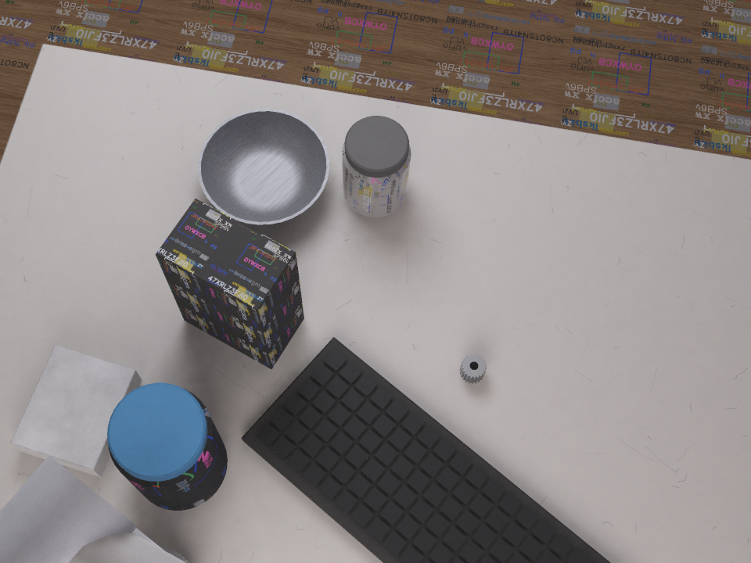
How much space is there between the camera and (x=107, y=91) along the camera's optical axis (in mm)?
1116

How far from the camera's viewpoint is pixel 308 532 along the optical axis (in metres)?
0.945

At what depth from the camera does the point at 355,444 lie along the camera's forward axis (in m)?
0.962

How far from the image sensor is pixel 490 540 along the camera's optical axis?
36.58 inches

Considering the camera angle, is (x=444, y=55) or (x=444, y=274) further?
(x=444, y=55)

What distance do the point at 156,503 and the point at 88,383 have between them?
128 mm

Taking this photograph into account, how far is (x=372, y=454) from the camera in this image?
0.959 metres

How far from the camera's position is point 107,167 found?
3.547 feet

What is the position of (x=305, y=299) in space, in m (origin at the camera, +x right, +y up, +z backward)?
(-0.069, -0.017, -1.031)

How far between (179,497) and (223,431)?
0.100m

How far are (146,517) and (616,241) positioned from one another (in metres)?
0.531

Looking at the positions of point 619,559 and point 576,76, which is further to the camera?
point 576,76

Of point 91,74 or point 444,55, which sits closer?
point 91,74

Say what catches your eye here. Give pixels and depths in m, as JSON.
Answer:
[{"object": "keyboard", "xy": [400, 473], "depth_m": 0.950}, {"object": "jar", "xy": [375, 166], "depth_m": 0.975}]

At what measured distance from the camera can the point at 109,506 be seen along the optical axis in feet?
1.502

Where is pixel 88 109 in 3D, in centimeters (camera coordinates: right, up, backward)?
(-30.4, 18.3, -110.7)

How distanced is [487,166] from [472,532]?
1.246 ft

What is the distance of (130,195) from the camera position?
3.509 feet
